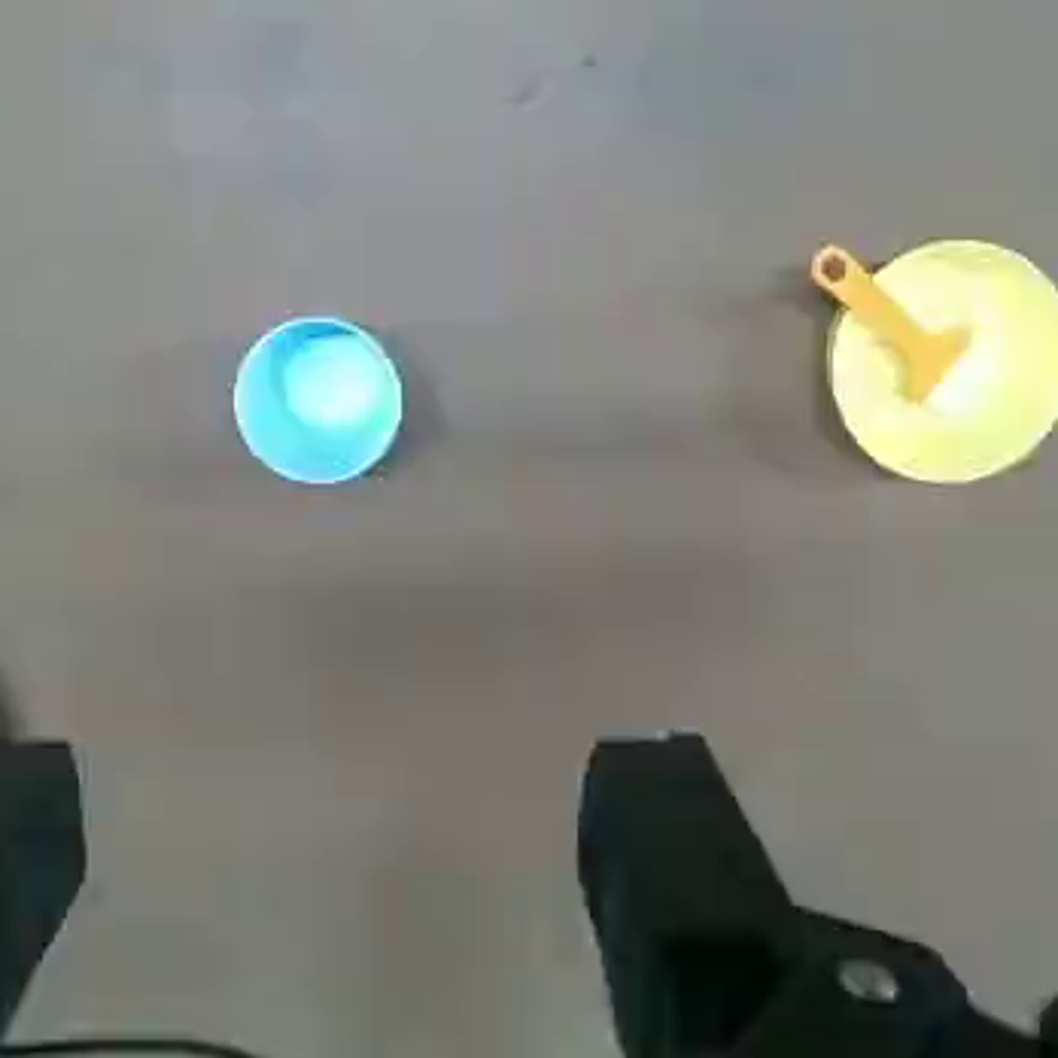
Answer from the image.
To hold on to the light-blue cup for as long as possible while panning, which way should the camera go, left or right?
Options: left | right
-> left
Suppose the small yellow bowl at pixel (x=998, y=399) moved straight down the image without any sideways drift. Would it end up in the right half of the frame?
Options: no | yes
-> yes
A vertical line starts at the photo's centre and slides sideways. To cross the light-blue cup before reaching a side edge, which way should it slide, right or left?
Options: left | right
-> left
